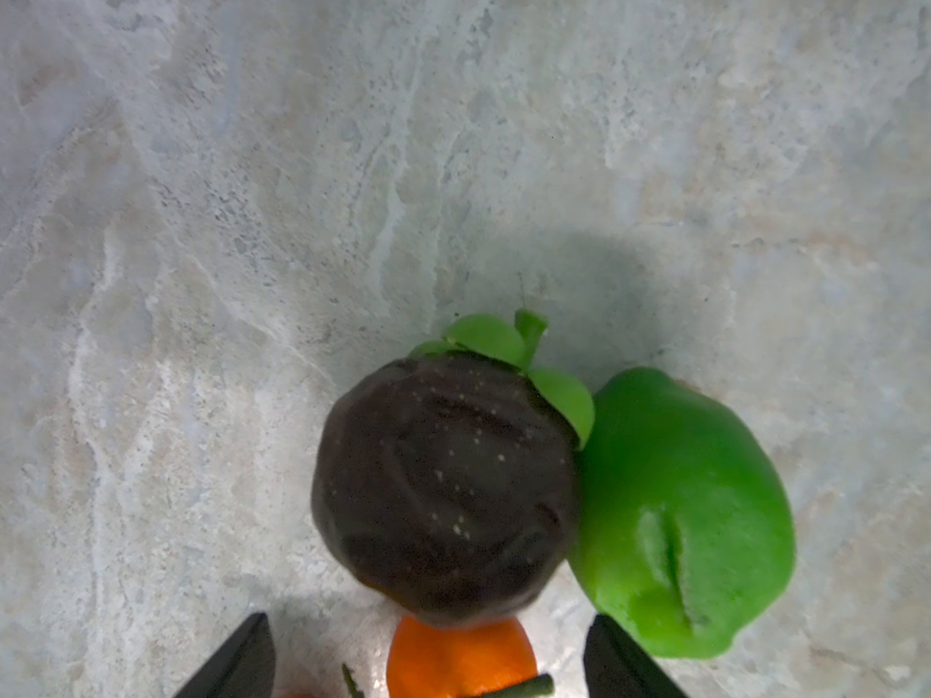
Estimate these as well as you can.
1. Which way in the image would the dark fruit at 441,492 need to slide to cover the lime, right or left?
right
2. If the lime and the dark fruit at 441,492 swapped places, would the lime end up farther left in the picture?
yes
